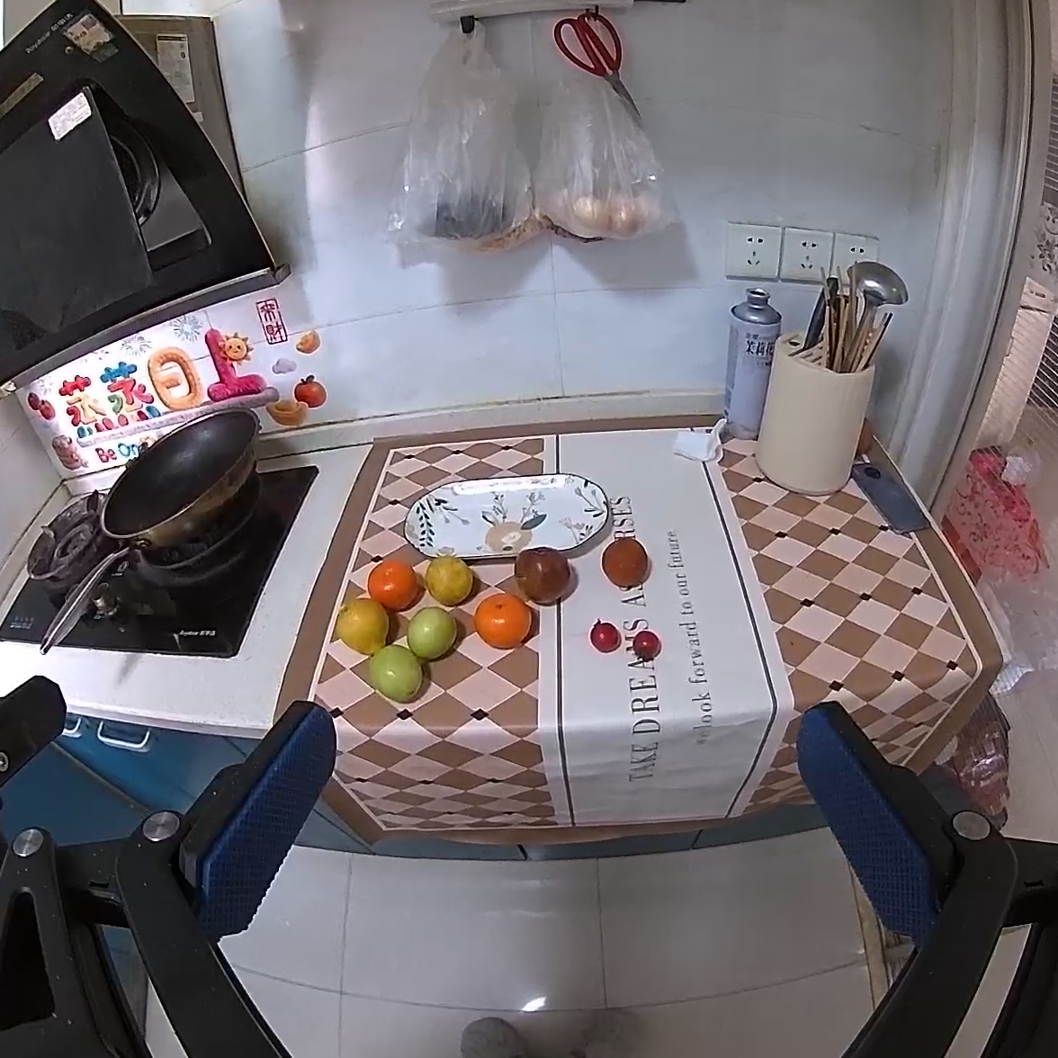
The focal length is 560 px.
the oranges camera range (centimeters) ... 59.6
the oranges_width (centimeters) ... 6.9
